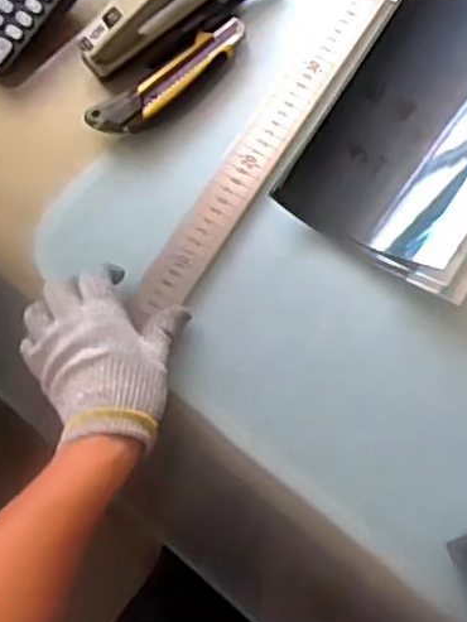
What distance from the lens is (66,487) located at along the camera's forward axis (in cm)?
48.1

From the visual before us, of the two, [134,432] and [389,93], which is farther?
[389,93]

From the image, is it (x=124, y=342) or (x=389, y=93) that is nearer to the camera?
(x=124, y=342)

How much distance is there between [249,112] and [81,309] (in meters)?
0.21

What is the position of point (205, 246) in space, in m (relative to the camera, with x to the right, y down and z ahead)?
(-0.022, -0.051, 0.604)

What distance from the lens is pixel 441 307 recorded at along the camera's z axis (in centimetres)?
56.7

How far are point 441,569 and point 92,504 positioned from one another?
244 mm

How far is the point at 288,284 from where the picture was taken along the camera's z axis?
0.58 meters

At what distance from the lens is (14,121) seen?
0.67m

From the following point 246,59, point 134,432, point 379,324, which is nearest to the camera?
point 134,432

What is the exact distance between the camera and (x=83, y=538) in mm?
477

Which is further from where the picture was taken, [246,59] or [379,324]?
[246,59]

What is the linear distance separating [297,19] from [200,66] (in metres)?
0.10

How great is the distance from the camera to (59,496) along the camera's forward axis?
0.48 metres

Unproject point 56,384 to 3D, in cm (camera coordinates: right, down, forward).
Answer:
(-12.2, 5.0, 54.8)

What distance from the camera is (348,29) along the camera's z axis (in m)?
0.62

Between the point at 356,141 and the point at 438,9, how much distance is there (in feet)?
0.43

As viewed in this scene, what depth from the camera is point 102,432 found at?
50.9 cm

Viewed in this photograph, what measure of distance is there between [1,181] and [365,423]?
371 mm

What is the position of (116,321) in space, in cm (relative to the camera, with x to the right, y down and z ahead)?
(-8.0, 0.7, 54.2)

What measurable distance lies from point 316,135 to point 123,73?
17.8 centimetres

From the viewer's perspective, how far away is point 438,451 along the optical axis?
55.1 centimetres

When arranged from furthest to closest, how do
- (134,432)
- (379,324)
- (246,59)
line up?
(246,59) → (379,324) → (134,432)
